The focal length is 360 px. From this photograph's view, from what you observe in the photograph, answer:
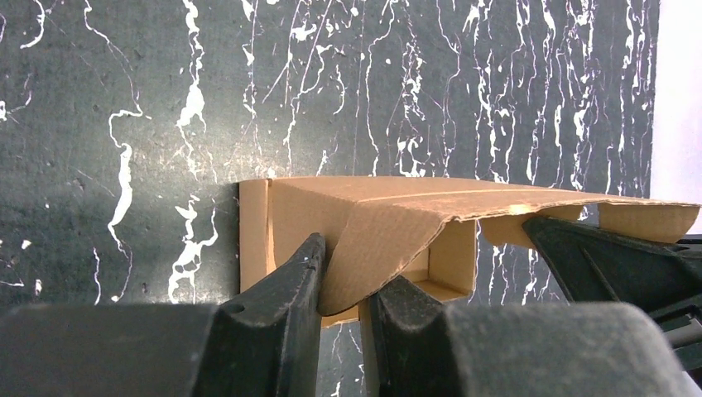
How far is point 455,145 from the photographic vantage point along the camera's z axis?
356 mm

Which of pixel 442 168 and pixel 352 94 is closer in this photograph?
pixel 352 94

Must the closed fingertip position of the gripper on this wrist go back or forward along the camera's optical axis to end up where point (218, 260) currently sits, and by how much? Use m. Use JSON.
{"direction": "forward", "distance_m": 0.092}

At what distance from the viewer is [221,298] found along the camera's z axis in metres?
0.243

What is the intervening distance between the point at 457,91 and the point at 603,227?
0.193 metres

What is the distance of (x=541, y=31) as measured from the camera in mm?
428

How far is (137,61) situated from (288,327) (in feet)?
0.714

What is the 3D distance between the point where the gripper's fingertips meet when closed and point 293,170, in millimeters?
131

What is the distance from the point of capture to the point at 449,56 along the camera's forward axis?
1.145ft

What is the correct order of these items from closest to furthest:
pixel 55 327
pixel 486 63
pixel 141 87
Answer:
pixel 55 327
pixel 141 87
pixel 486 63

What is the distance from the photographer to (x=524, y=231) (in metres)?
0.249

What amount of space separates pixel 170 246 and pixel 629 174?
654 mm

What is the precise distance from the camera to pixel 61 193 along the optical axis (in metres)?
0.197

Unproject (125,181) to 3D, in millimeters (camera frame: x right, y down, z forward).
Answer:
(-131, -12, 213)

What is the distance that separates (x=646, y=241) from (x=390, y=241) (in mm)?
190

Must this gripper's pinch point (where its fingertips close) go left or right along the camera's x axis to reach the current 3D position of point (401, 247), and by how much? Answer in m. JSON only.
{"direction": "right", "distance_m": 0.018}

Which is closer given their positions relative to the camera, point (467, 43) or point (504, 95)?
point (467, 43)

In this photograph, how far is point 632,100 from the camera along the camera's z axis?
558 mm

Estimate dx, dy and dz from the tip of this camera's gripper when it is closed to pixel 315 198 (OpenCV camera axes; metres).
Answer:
(-0.010, -0.019, 0.010)

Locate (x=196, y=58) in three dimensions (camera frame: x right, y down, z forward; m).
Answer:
(-0.096, -0.094, 0.232)

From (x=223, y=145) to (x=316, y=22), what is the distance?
12.2 centimetres

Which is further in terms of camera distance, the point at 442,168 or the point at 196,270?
the point at 442,168

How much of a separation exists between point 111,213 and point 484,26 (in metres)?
0.383

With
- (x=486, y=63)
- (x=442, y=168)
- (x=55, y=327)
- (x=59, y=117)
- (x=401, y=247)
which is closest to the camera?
(x=55, y=327)

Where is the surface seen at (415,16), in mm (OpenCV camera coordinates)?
(66, -171, 326)

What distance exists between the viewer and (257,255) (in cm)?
22.6

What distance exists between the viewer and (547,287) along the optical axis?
446mm
